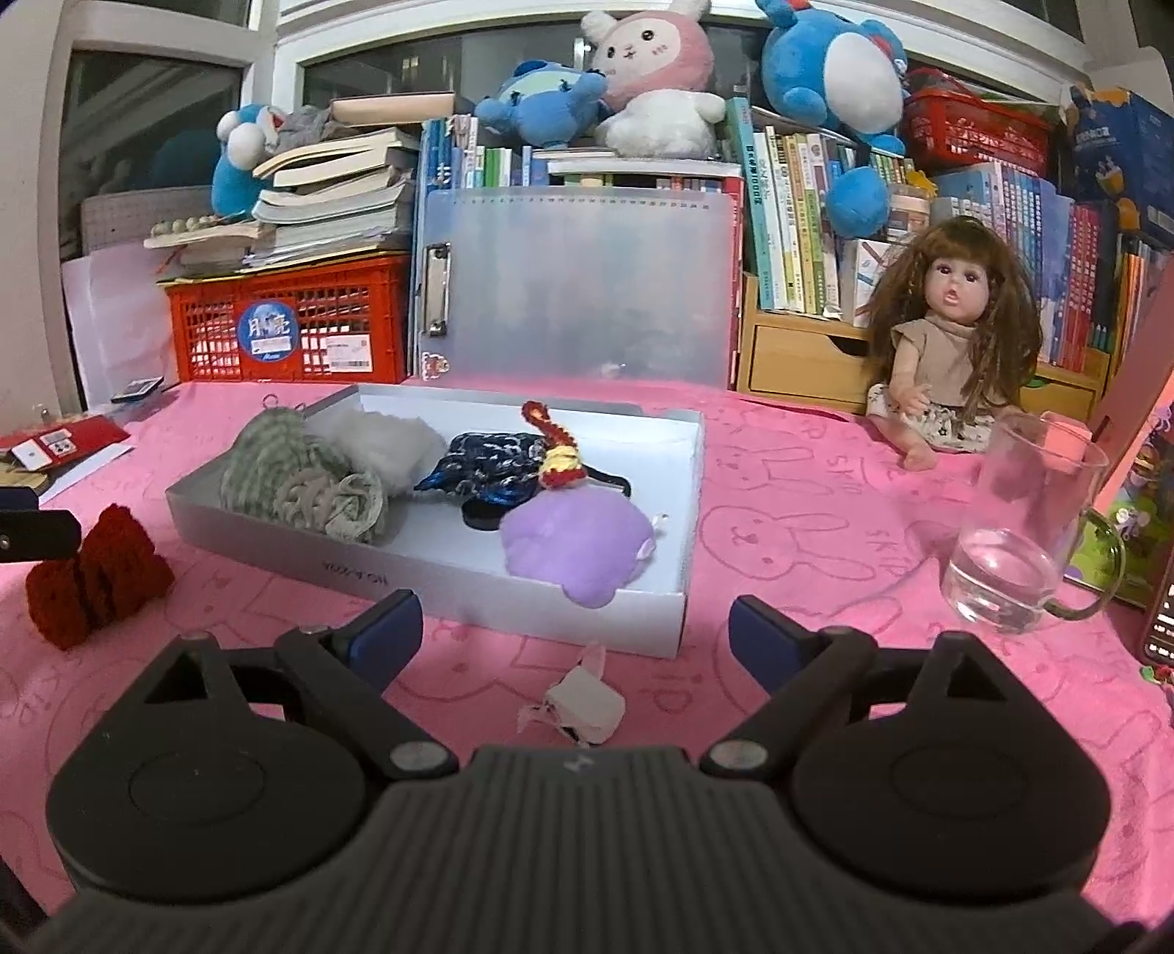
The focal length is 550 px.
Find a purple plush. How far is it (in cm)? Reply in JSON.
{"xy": [585, 538], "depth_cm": 24.1}
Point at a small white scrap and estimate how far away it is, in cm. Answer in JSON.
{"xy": [580, 704], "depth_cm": 17.5}
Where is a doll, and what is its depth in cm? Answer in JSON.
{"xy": [955, 339], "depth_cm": 41.8}
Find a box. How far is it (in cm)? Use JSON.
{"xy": [454, 568], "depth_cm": 21.8}
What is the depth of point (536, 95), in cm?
51.8
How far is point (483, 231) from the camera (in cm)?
52.3
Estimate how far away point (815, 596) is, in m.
0.254
